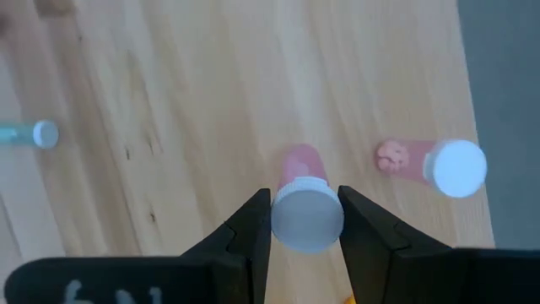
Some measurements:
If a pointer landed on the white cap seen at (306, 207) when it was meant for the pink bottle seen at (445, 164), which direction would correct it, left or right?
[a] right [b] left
a
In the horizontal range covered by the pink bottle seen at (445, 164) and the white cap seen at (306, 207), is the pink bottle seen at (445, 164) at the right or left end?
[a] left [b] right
b
